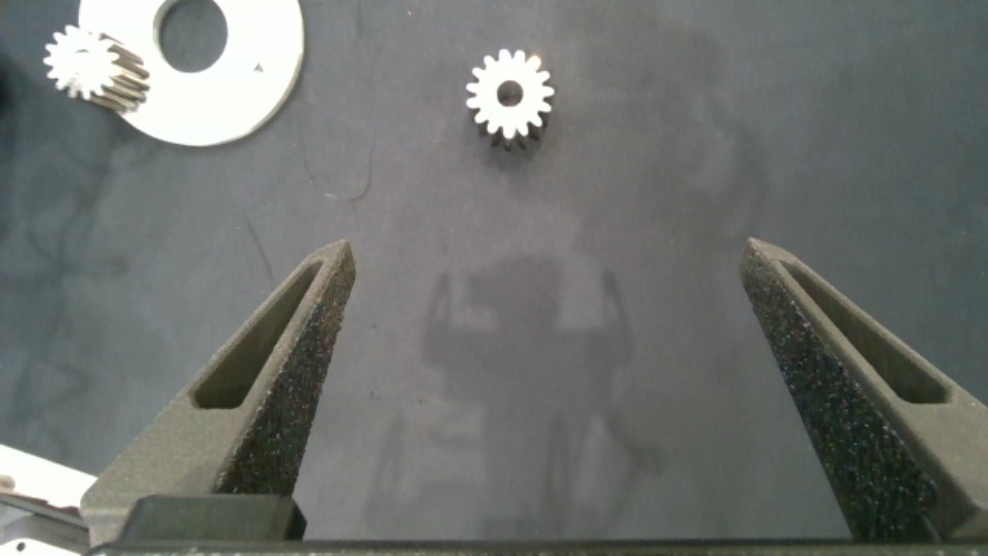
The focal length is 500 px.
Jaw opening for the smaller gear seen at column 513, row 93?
0.047 m
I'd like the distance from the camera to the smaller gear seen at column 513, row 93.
0.300 m
